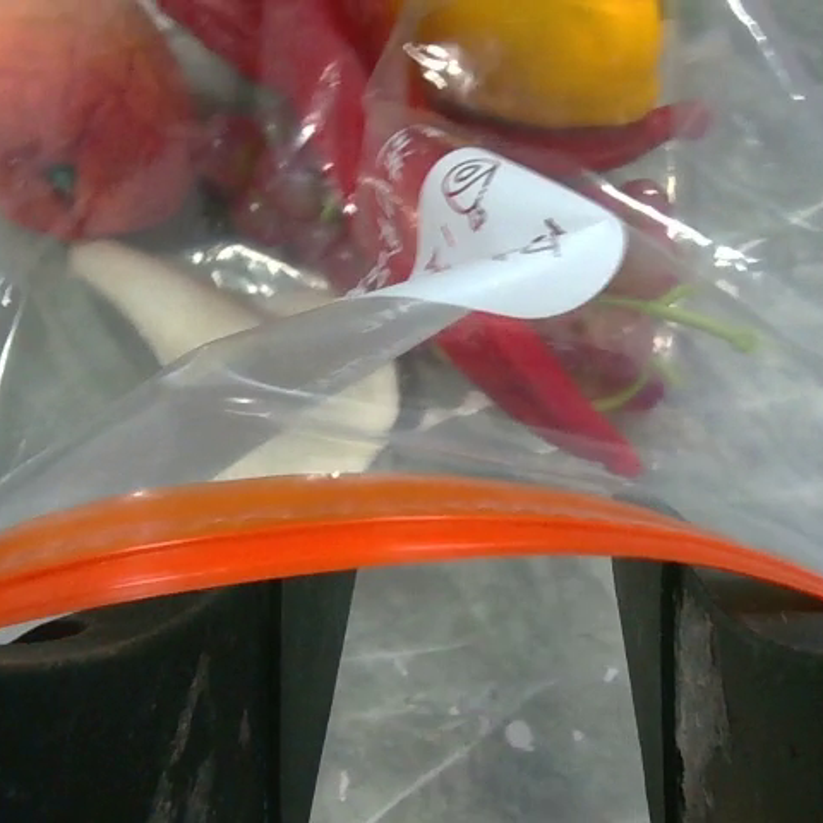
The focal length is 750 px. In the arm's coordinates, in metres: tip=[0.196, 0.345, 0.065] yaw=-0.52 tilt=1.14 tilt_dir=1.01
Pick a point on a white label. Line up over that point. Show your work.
White label: pixel (522, 244)
Where the gripper would land: (475, 531)
Gap right in the image ≈ 0.008 m
Gap up in the image ≈ 0.057 m
Image right, in the arm's axes = (cos(yaw), sin(yaw)) = (cos(-0.52), sin(-0.52)) = (0.868, -0.497)
Image up, in the arm's axes = (-sin(yaw), cos(yaw)) = (0.497, 0.868)
Move = gap right × image right + gap up × image up = 0.008 × (0.868, -0.497) + 0.057 × (0.497, 0.868) = (0.035, 0.045) m
Target = tip + move = (0.196, 0.345) + (0.035, 0.045) = (0.231, 0.390) m
Length of the move = √(0.035² + 0.045²) = 0.057 m
Already lined up (within 0.02 m)? 0.057 ≥ 0.02, so no
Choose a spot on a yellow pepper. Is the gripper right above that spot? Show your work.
Yellow pepper: pixel (551, 60)
Where the gripper would land: (475, 531)
Gap right in the image ≈ 0.015 m
Gap up in the image ≈ 0.108 m
Image right, in the arm's axes = (cos(yaw), sin(yaw)) = (cos(-0.52), sin(-0.52)) = (0.868, -0.497)
Image up, in the arm's axes = (-sin(yaw), cos(yaw)) = (0.497, 0.868)
Move = gap right × image right + gap up × image up = 0.015 × (0.868, -0.497) + 0.108 × (0.497, 0.868) = (0.067, 0.086) m
Target = tip + move = (0.196, 0.345) + (0.067, 0.086) = (0.263, 0.431) m
Length of the move = √(0.067² + 0.086²) = 0.109 m
Lined up (within 0.02 m)? 0.109 ≥ 0.02, so no
